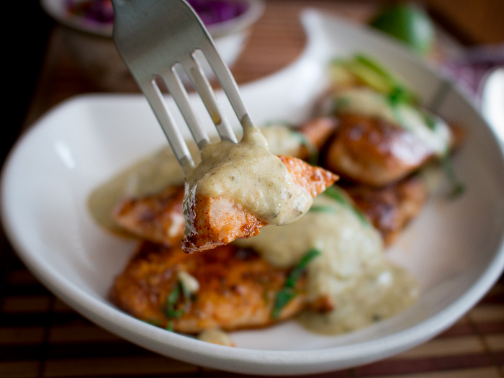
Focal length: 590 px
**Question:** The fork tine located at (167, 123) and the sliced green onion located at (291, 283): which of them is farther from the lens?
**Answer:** sliced green onion

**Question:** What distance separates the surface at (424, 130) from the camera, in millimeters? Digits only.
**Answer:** 288

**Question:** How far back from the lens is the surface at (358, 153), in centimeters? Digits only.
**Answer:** 26.6

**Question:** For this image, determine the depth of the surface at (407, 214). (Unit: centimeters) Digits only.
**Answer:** 26.5

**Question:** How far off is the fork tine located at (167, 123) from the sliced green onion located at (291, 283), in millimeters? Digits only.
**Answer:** 78

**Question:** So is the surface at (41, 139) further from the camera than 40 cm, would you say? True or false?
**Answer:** False

